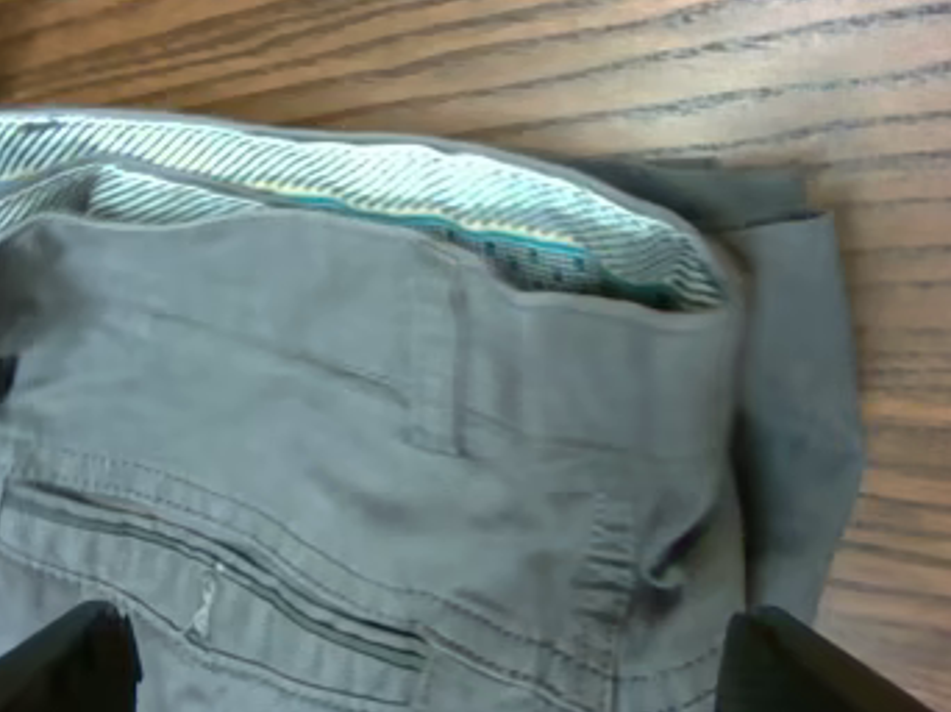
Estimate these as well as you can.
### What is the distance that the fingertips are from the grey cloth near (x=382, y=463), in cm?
Estimated at 13.9 cm.

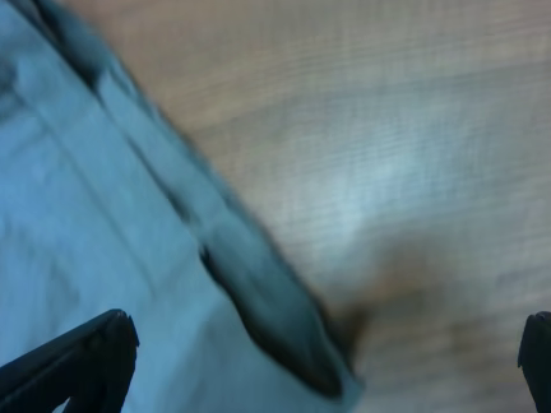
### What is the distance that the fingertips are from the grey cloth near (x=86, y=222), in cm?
Estimated at 17.3 cm.

